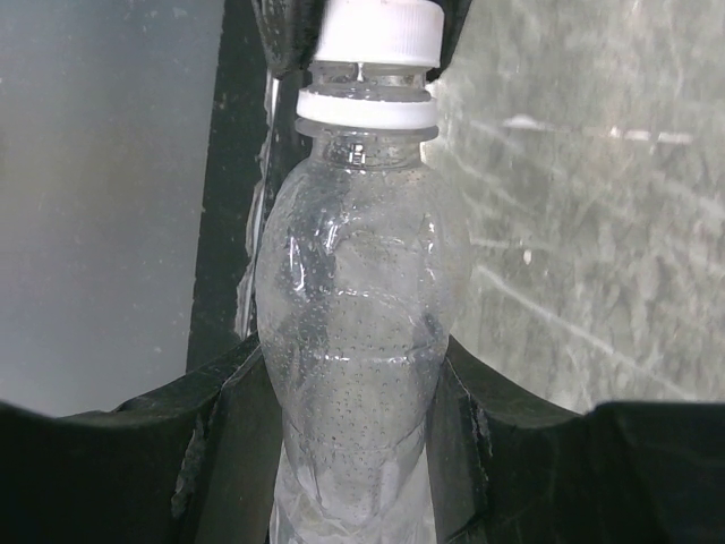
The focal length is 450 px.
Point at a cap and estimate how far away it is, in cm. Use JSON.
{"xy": [364, 31], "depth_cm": 8.0}
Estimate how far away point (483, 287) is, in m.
0.304
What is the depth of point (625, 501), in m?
0.032
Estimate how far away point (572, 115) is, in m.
0.281
